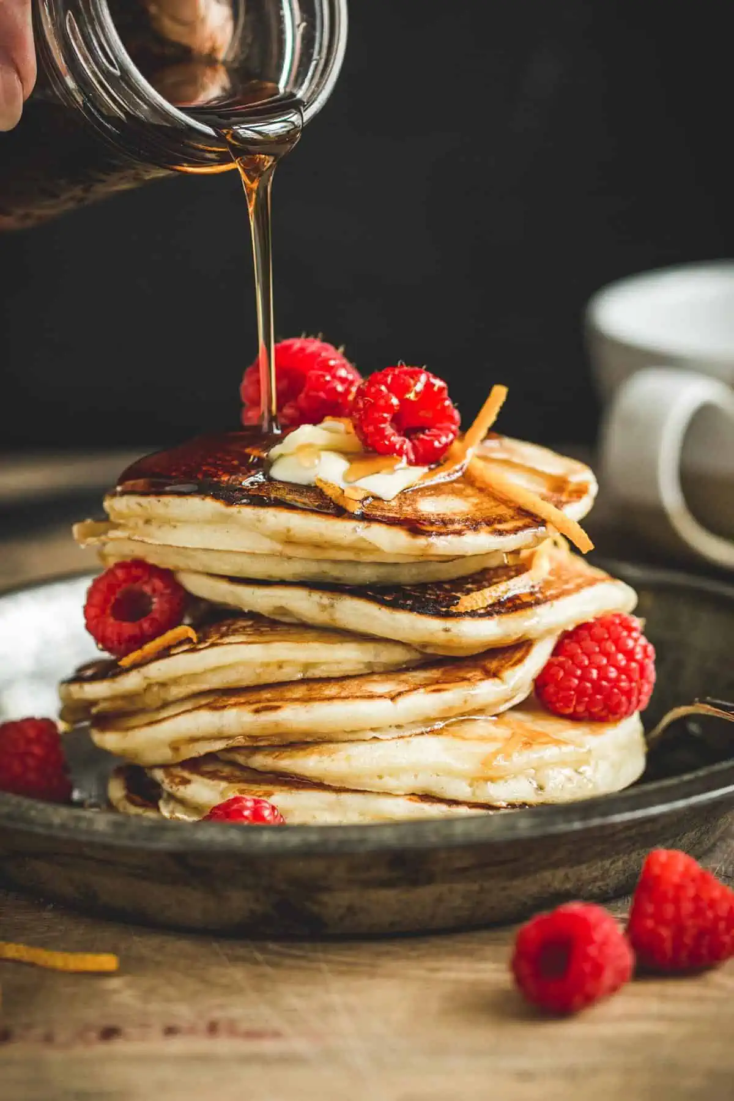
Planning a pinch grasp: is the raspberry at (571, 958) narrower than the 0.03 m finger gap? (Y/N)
Y
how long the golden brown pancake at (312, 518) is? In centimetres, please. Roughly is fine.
~9 cm
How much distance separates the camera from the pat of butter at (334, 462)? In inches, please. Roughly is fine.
~15 in
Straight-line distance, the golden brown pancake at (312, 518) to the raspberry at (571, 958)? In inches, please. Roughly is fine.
~4 in
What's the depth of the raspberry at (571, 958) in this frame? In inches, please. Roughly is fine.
~13 in
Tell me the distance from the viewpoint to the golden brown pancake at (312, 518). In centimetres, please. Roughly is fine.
~37 cm
